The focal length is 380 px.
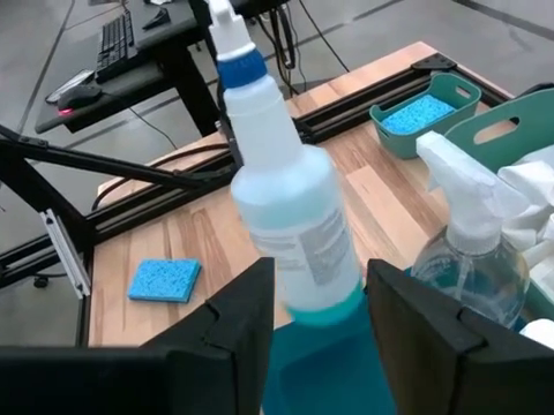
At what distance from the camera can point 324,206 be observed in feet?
0.90

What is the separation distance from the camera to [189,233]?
630mm

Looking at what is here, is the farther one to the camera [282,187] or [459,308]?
[282,187]

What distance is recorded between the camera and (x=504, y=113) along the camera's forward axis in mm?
442

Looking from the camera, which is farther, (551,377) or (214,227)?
(214,227)

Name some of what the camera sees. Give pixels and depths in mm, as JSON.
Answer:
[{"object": "blue sponge", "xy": [423, 115], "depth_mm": 602}]

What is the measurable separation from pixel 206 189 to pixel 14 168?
0.935 feet

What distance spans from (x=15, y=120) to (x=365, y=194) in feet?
12.10

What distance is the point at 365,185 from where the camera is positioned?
0.58 meters

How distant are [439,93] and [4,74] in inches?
183.83

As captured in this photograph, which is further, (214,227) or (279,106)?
(214,227)

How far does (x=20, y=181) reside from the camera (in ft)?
1.85

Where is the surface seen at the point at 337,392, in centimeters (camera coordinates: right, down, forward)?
(6.5, 19.8, 39.6)

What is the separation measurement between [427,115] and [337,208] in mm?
397

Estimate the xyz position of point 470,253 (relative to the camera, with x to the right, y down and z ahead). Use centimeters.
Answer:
(13.0, 3.1, 24.8)

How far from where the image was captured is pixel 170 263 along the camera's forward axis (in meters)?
0.58

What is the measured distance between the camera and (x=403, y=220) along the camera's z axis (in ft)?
1.70

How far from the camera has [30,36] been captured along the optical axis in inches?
176.08
